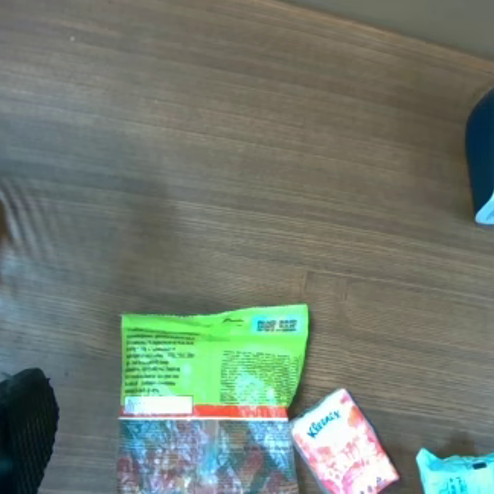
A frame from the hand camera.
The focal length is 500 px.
Should the gripper move to the right or to the left in order to pull away from the green snack bag seen at [214, 365]? Return JSON.
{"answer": "right"}
fingertips past the green snack bag seen at [214, 365] after moving the gripper 41 cm forward? Return JSON.
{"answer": true}
